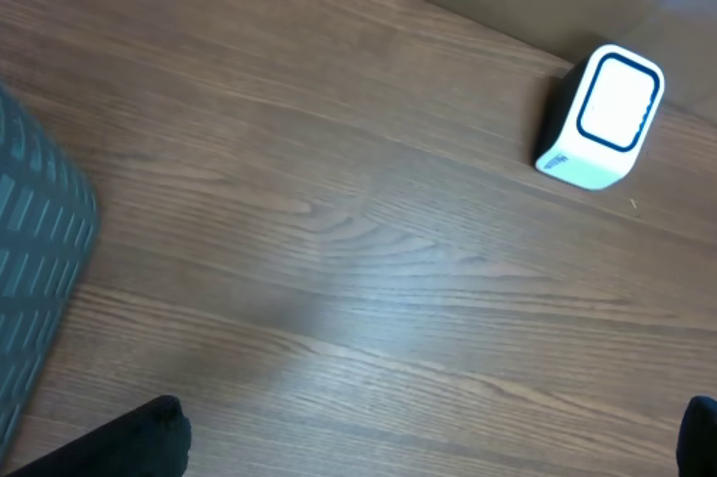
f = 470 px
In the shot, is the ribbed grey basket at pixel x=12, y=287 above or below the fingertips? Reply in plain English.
In the shot, the ribbed grey basket at pixel x=12, y=287 is above the fingertips.
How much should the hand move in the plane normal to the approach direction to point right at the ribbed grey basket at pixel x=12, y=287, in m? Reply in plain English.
You'd move 0.228 m left and 0.057 m down.
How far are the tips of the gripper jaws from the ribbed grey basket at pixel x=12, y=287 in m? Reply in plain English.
That's about 0.283 m.
